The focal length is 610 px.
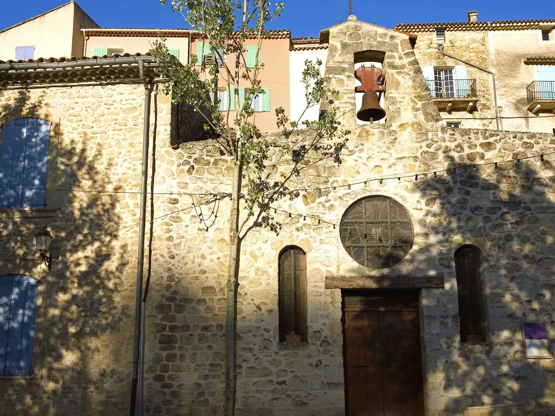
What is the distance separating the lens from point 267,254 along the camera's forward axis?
10546 mm

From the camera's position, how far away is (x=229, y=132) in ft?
35.7

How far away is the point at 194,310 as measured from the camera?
10.4 metres

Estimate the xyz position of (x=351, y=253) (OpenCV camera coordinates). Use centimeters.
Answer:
(128, 80, 1061)

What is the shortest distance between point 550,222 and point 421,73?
11.4ft

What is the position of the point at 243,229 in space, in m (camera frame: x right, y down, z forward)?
(-0.60, 0.38, 10.72)

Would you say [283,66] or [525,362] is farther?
[283,66]

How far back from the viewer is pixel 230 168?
11.0m

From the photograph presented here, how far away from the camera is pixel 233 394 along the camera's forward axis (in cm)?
981

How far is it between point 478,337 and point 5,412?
807cm

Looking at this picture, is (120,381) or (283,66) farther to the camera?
(283,66)

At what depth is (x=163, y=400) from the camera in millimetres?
10066

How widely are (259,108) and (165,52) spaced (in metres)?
16.2

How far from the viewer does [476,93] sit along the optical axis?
2773 centimetres

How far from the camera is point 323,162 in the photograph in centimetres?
1095

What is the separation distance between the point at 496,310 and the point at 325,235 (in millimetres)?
3117

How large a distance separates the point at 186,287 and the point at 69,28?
20.3 metres

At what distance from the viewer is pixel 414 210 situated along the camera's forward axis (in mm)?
10710

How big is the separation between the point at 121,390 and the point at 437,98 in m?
21.7

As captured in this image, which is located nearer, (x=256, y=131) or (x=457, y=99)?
(x=256, y=131)

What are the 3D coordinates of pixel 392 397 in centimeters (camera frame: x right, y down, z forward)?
(194, 319, 1030)
